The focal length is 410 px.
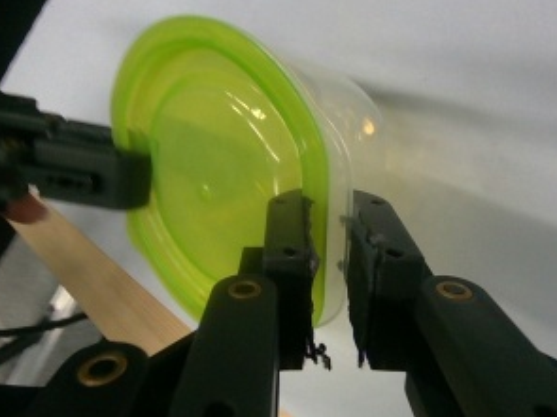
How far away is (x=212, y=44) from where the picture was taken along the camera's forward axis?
4.50 inches

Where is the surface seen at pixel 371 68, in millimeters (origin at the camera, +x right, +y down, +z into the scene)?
(44, -66, 193)

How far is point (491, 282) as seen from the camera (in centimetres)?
14.3

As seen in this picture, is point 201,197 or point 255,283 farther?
point 201,197

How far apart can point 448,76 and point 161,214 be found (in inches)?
5.17

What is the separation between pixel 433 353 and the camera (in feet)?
0.231

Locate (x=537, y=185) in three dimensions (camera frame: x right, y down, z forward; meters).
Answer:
(0.091, -0.008, 0.143)

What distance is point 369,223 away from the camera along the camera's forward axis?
0.089 meters

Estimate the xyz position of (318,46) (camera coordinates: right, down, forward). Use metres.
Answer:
(0.021, -0.085, 0.213)

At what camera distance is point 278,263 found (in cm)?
7.7

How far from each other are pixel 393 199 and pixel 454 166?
0.026 metres

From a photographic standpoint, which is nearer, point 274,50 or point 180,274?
point 180,274

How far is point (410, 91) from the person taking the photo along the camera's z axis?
7.03 inches

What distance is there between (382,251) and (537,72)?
124 millimetres

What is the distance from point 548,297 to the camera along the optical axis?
133 mm

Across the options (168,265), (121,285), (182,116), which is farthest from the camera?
(121,285)

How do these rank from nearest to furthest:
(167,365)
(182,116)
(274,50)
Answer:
1. (167,365)
2. (182,116)
3. (274,50)

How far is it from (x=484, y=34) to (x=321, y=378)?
15.6cm

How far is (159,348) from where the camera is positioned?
23.6 cm

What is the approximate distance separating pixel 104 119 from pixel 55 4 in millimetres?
196

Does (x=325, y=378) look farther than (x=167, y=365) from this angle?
Yes

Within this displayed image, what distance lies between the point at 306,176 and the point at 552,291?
0.309 feet

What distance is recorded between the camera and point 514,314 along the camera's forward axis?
0.448 ft
